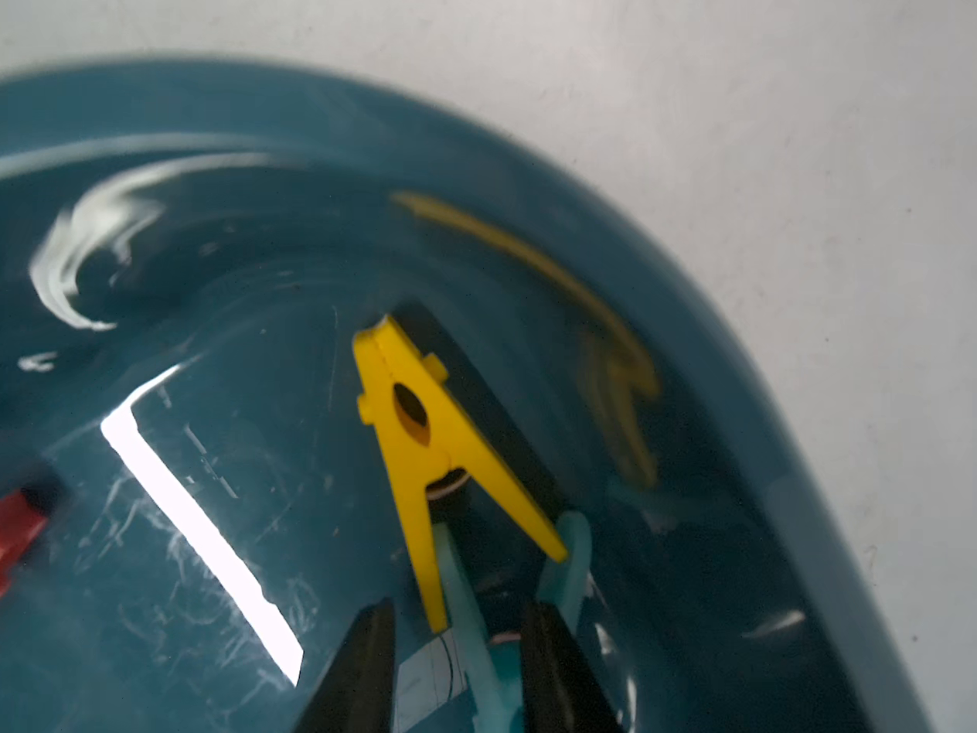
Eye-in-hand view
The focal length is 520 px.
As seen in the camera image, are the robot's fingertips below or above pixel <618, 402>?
Below
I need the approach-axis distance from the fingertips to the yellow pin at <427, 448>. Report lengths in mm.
17 mm
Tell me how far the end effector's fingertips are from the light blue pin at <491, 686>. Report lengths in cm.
1.7 cm
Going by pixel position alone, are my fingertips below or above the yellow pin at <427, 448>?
Below
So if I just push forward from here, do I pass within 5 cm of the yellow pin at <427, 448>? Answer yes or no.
Yes
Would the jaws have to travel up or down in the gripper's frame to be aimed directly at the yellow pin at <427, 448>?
Up
